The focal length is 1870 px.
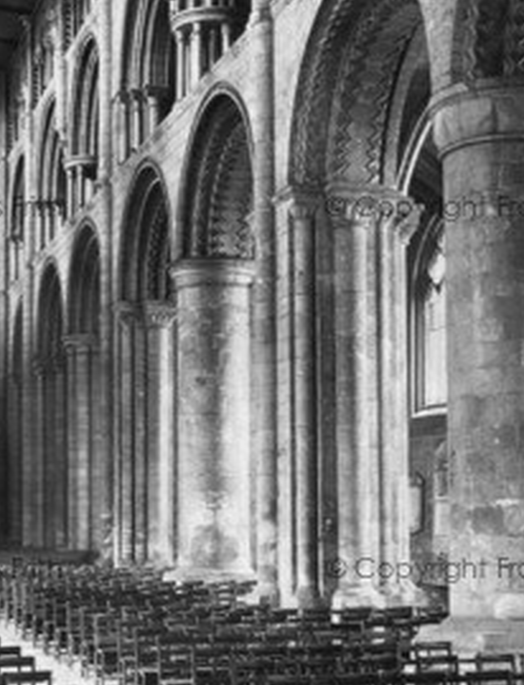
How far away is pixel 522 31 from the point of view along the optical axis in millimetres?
19511

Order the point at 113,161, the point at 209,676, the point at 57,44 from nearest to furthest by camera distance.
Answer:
1. the point at 209,676
2. the point at 113,161
3. the point at 57,44

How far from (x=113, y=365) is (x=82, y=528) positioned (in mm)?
8000

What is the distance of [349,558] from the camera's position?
2620cm

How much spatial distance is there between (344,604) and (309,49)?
764 cm

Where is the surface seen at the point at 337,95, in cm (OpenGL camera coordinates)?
(105, 345, -2600)

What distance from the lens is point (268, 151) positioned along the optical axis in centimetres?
2766

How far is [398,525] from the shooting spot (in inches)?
1040

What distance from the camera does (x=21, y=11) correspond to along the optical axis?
52307 millimetres

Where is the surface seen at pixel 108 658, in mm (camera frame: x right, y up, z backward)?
(-1847, -3768, -22694)

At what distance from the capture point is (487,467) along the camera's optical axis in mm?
19379

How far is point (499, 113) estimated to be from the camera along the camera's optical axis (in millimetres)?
19397

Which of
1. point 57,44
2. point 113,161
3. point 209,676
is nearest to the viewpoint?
point 209,676

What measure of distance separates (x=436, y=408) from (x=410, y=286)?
3439 mm

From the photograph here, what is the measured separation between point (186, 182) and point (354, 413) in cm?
845

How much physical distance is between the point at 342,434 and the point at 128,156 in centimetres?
1382

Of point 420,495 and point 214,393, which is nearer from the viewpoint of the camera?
point 214,393

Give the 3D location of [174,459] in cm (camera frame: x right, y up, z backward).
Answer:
(-178, -237, -3818)

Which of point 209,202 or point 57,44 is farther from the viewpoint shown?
point 57,44

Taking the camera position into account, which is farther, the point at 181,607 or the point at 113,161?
the point at 113,161

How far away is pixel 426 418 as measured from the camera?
41.2 metres

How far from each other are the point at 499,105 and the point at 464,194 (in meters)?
1.01

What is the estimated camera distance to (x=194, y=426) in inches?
1311
